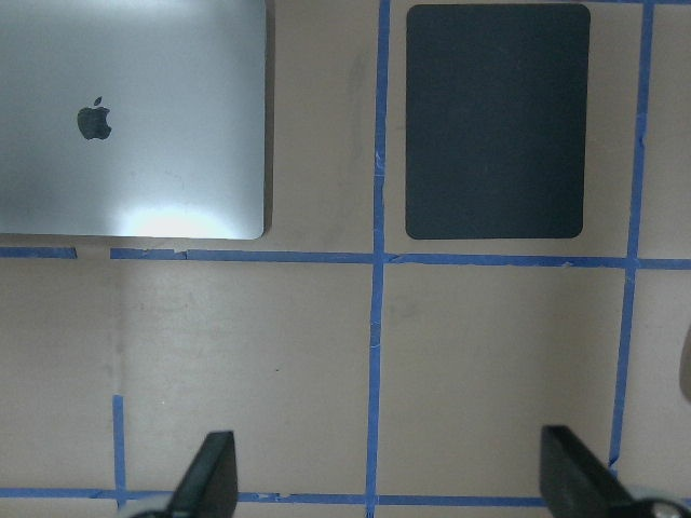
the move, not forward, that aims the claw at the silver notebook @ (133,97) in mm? Left 204 millimetres and up 169 millimetres
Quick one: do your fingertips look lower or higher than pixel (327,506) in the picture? Higher
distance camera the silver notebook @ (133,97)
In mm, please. 447 millimetres
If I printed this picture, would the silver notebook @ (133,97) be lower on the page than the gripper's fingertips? No
